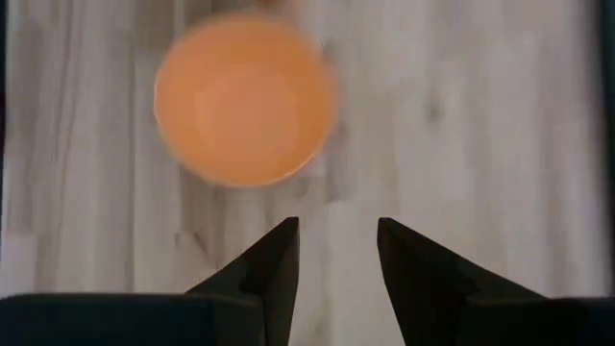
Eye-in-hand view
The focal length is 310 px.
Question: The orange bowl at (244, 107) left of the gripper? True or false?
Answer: true

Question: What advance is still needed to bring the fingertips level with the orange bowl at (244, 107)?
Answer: 28 cm

